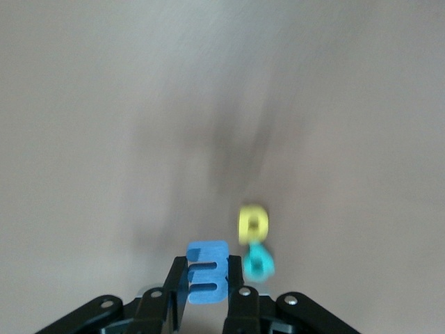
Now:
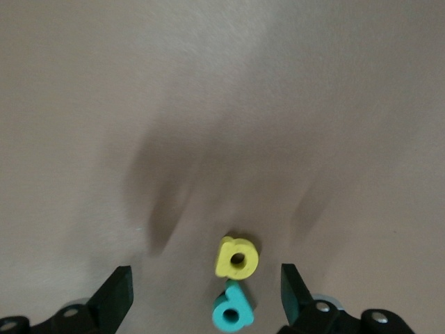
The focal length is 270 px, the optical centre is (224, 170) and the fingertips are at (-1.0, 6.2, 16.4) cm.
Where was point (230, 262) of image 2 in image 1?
[248, 228]
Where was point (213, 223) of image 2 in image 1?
[230, 197]
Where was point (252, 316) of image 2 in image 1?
[273, 267]
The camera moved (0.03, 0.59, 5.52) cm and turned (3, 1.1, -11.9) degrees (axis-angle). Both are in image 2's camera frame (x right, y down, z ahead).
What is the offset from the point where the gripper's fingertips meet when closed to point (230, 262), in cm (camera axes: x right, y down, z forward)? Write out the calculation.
Match in image 1: (248, 228)
Lens distortion: small
Corrected for the turn = (248, 228) rotated by (-3, -1.1, 11.9) degrees = (229, 246)
Shift in y = 246 - 262 = -16 px
Pixels from centre = 246 - 170 = 76 px
Depth = (focal length × move down - pixels from centre × move ahead) / shift = (270 × 0.59 - 76 × 5.52) / (-16) = (159.3 - 419.52) / (-16) = -260.22 / (-16) = 16.3 cm
Right of the camera = (x - centre x) × depth / focal length = (230 - 224) × 16.3 / 270 = 0.4 cm
Down from the camera = (y - centre y) × depth / focal length = (262 - 170) × 16.3 / 270 = 5.6 cm
From the fingertips = (right, down, depth) - fingertips = (0.4, 5.6, 16.3) - (-1.0, 6.2, 16.4) = (1.4, -0.6, -0.1) cm
Is that point where the fingertips would close? yes
